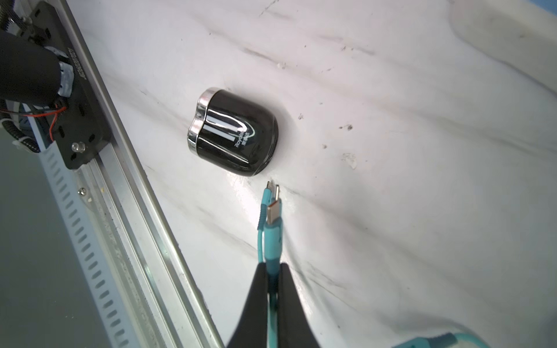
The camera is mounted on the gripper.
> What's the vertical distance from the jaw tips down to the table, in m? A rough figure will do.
The fingertips are 0.07 metres off the table.
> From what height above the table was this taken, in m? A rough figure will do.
The camera is 0.16 metres above the table.
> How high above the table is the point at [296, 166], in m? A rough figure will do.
Measured up from the table, the point at [296, 166] is at 0.00 metres.
